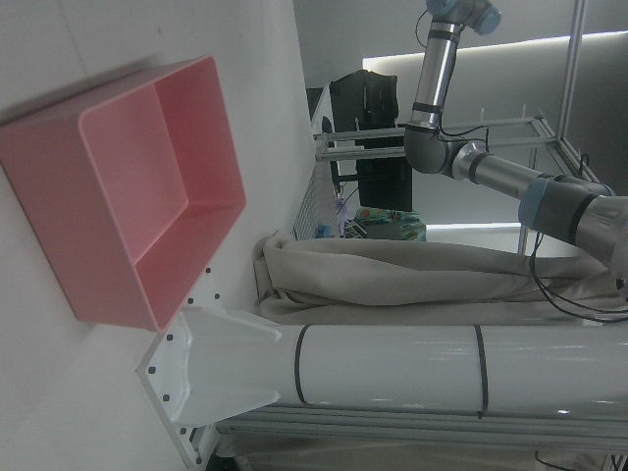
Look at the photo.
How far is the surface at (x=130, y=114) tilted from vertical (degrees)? Approximately 89°.
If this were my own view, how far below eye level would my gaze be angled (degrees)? Approximately 12°.
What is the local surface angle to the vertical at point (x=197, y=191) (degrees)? Approximately 1°.
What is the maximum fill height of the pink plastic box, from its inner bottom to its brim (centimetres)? Approximately 9.7 centimetres.
